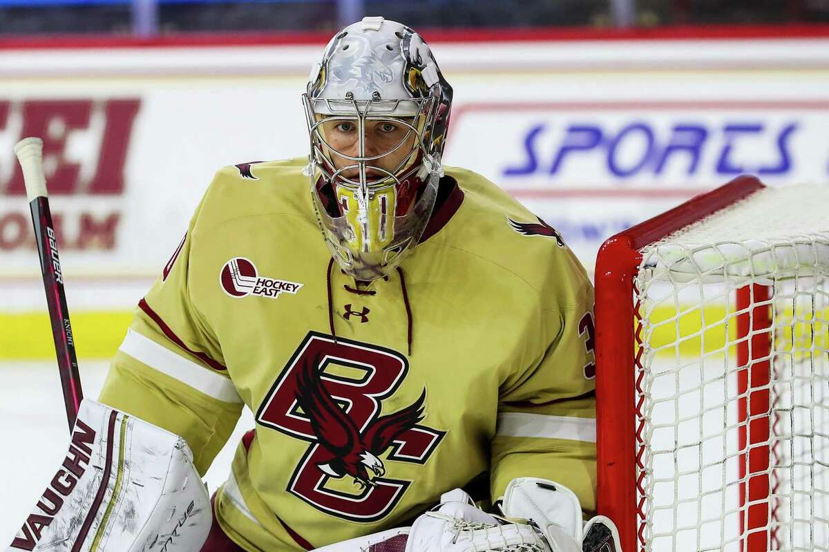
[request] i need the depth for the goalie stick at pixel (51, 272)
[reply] 7.2 feet
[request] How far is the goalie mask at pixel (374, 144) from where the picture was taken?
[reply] 6.4 feet
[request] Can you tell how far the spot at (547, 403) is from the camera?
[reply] 6.6 feet
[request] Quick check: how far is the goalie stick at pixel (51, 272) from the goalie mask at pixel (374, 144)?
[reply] 1.8 feet
